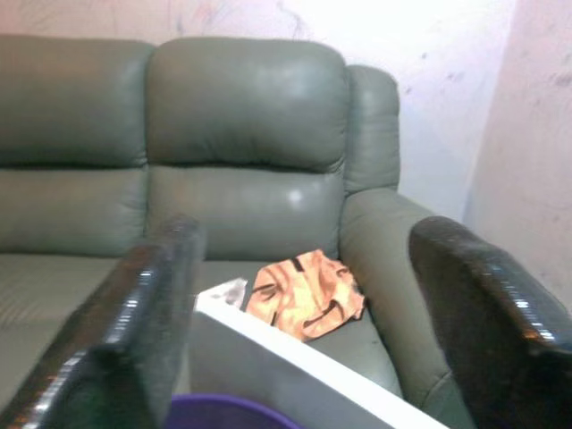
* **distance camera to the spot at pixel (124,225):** 95.1 cm.
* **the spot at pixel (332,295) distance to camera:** 74.4 cm.
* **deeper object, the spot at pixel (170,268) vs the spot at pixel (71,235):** The spot at pixel (71,235).
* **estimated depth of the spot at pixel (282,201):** 94.3 cm.
